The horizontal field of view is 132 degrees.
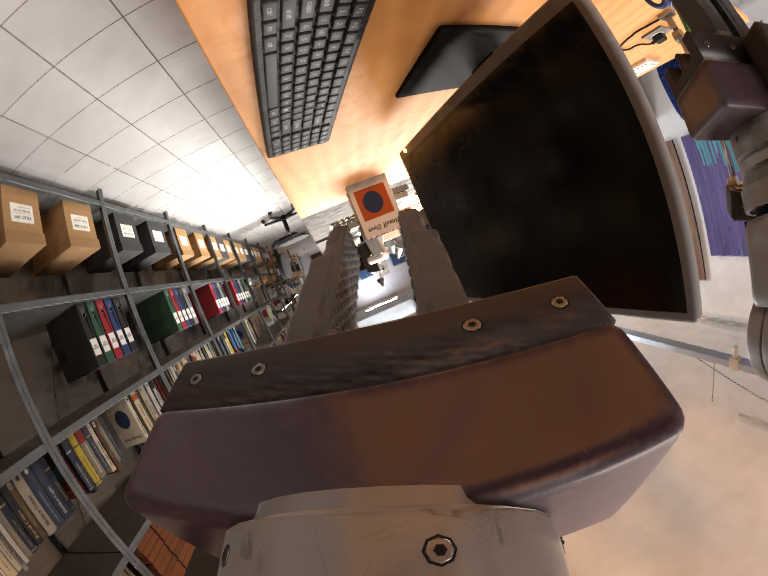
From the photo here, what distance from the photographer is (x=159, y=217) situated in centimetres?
239.6

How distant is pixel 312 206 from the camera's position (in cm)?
135.7

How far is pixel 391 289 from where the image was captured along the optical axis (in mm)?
15200

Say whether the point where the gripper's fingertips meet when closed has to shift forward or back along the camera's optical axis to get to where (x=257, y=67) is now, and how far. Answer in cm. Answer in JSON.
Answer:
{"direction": "forward", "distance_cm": 13.0}

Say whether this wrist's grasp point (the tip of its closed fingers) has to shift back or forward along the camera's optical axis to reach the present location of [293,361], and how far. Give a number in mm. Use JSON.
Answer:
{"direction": "back", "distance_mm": 110}

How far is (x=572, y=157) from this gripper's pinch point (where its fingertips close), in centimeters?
30.8

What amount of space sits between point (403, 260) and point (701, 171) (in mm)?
12962

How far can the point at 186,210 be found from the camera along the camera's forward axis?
260.4 cm

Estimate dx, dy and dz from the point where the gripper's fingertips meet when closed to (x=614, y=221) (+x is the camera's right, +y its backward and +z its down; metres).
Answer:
(0.274, -0.136, -0.049)

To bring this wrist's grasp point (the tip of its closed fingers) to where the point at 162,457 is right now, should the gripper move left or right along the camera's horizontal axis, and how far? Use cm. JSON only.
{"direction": "left", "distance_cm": 4.5}

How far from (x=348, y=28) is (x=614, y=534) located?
9.123ft

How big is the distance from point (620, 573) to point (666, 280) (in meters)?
2.269

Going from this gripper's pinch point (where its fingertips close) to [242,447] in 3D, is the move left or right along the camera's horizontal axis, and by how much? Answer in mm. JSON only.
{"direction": "left", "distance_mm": 24}

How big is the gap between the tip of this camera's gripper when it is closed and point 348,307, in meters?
0.062

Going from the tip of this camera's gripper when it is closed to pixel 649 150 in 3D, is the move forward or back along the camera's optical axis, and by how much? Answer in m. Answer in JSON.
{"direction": "forward", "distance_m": 0.054}

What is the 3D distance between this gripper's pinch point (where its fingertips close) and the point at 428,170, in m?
0.552

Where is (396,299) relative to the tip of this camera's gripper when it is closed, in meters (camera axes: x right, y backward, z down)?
(0.534, -13.905, 0.517)

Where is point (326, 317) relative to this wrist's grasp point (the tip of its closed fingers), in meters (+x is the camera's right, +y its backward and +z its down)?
(-0.015, 0.077, 0.038)

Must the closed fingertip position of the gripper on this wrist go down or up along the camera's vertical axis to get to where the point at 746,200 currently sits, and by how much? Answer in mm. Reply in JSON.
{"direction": "up", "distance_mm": 19}

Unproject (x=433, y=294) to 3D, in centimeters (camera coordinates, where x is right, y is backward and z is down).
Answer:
(1.5, -10.0, 0.2)
